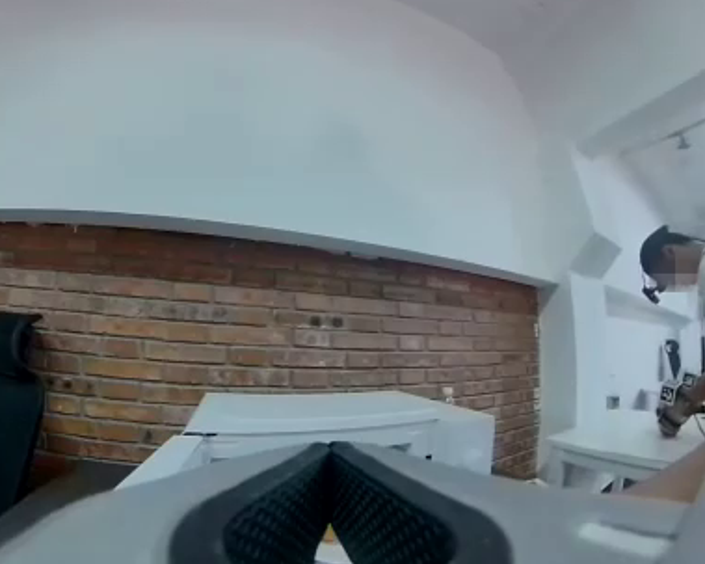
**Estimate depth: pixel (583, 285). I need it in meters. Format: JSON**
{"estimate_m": 1.197}

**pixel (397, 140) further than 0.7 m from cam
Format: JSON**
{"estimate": true}

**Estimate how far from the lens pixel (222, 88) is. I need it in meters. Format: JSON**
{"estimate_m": 0.777}

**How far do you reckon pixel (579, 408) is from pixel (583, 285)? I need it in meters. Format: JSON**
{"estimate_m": 0.590}

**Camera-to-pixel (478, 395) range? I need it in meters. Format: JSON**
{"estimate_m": 1.031}

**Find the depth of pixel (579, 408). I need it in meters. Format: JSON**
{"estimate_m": 1.009}

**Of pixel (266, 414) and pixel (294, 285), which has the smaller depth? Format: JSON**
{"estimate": "pixel (266, 414)"}

